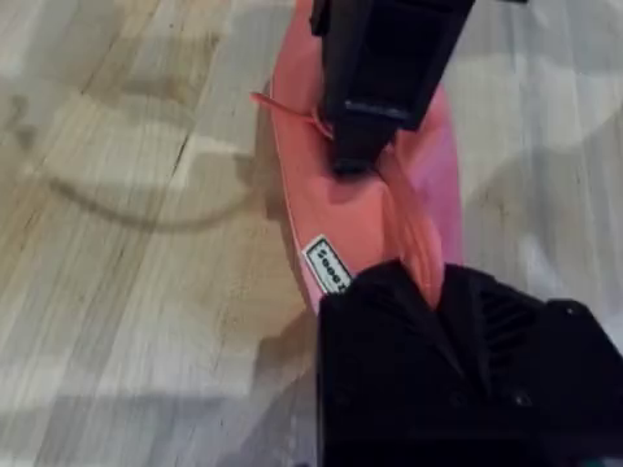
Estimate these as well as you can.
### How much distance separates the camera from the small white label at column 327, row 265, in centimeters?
About 22.0 cm.

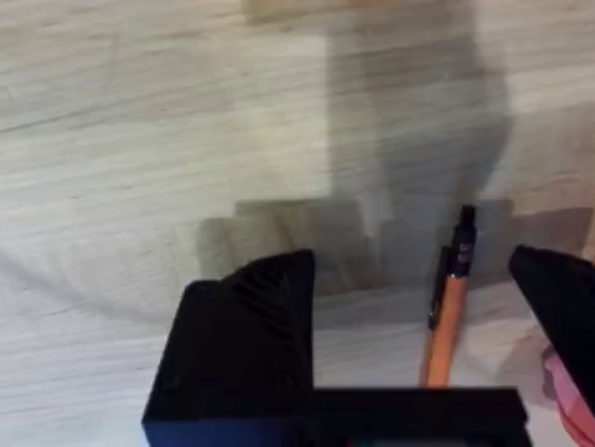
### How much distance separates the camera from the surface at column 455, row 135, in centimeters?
About 19.0 cm.

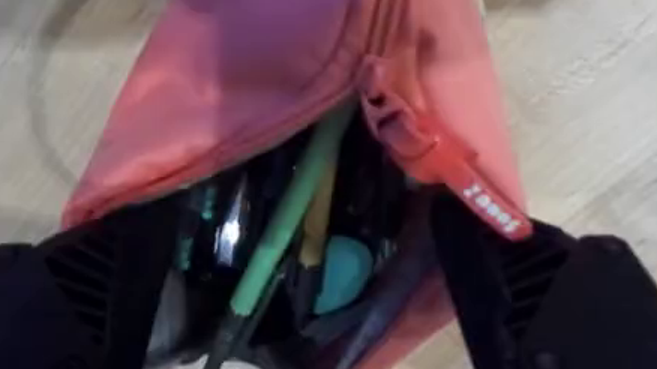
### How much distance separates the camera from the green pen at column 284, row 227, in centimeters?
About 21.7 cm.

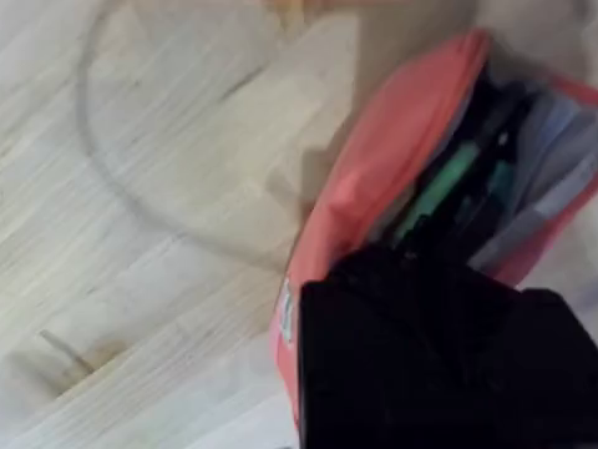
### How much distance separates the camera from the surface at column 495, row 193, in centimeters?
About 23.1 cm.

